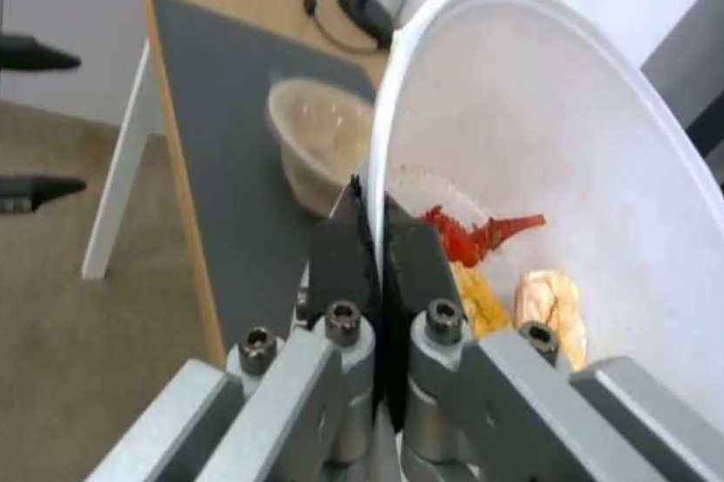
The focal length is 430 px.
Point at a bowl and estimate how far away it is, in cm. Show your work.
Position in the image: (319, 122)
Edge pixels: (290, 183), (334, 86)
Apparent size = sqrt((334 - 290)**2 + (183 - 86)**2) = 107 px
Actual size ~ 13.3 cm
Distance = focal length * actual size / apparent size = 430 * 13.3 / 107 = 53.4 cm
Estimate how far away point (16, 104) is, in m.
1.348
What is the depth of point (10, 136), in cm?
127.6
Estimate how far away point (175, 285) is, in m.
1.268
